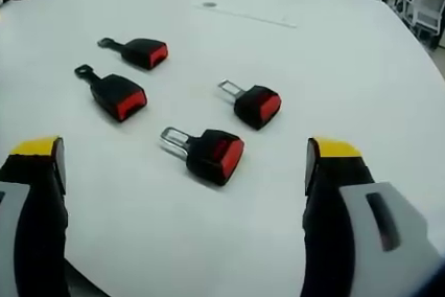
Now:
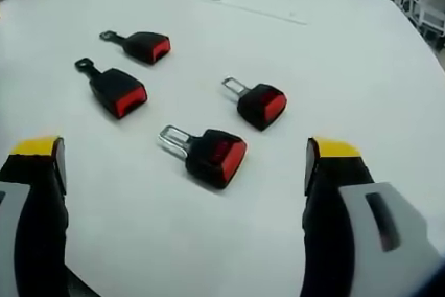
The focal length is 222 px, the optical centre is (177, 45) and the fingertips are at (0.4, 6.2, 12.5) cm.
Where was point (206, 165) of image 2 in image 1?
[206, 163]
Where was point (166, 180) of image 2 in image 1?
[167, 179]
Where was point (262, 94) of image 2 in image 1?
[258, 95]
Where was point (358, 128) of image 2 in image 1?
[352, 126]
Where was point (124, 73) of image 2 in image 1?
[124, 78]
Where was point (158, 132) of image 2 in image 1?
[158, 133]
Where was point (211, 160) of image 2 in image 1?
[211, 158]
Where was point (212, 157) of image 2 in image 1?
[212, 156]
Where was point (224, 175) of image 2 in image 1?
[223, 172]
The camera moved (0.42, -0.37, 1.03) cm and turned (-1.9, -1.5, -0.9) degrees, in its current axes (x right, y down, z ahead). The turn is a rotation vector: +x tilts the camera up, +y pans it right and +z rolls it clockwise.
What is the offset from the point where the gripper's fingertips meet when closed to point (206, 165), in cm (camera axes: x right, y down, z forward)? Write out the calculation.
Same point in image 1: (206, 163)
Lens distortion: too large to triangulate
Depth ≈ 17.7 cm
Right of the camera ≈ 2.6 cm
Down from the camera ≈ 10.7 cm
Offset = (right, down, depth) − fingertips = (2.6, 10.7, 17.7) − (0.4, 6.2, 12.5) = (2.2, 4.5, 5.2) cm
Between the fingers? no
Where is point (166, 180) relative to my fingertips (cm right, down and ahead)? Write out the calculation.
Same point in image 1: (167, 179)
Lens distortion: noticeable, but triangulation still works here
Corrected for the turn = (167, 179) rotated by (1.9, 1.5, 0.9) degrees = (171, 169)
Parallax in y = 169 − 180 = -11 px
Pixels from centre = 169 − 45 = 124 px
Depth = (focal length × move down − pixels from centre × move ahead) / parallax = (222 × (-0.37) − 124 × 1.03) / (-11) = (-82.14 − 127.72) / (-11) = -209.86 / (-11) = 19.1 cm
Right of the camera ≈ -1.1 cm
Down from the camera ≈ 13.4 cm
Offset = (right, down, depth) − fingertips = (-1.1, 13.4, 19.1) − (0.4, 6.2, 12.5) = (-1.5, 7.2, 6.6) cm
Between the fingers? no
